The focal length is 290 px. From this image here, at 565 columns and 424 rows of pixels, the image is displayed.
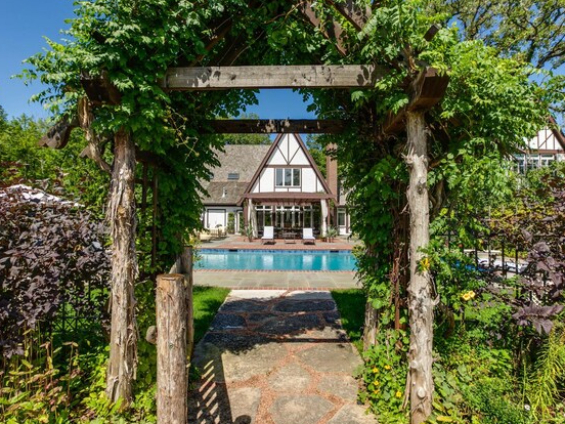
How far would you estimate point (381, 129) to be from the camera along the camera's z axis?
11.3 ft

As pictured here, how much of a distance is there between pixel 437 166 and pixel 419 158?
0.36m

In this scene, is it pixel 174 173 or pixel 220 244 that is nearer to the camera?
pixel 174 173

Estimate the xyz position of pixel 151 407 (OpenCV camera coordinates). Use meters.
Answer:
(-1.29, 1.93, 2.86)

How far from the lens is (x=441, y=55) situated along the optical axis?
2.43 metres

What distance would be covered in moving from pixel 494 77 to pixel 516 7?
1473 cm

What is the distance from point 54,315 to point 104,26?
2833 millimetres

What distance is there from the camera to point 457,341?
3.19 meters

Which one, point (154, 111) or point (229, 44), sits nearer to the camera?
point (154, 111)

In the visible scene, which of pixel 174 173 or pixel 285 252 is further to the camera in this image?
pixel 285 252

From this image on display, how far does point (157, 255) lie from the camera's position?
12.2 feet

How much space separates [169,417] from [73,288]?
6.36 ft

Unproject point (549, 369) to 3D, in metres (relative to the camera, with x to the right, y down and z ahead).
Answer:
(2.44, 1.44, 2.62)

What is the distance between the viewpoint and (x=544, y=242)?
9.93 feet

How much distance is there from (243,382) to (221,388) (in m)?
0.27

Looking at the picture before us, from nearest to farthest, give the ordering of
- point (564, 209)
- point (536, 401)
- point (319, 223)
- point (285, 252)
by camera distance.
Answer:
1. point (536, 401)
2. point (564, 209)
3. point (285, 252)
4. point (319, 223)

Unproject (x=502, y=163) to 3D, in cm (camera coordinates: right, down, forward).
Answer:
(212, -47, 277)

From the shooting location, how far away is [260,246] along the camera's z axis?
1844cm

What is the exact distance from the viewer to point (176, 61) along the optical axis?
3149 mm

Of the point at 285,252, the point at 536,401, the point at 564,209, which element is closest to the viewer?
the point at 536,401

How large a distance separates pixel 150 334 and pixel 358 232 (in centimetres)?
276

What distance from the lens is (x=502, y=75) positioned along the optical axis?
262cm

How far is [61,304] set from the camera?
3098mm
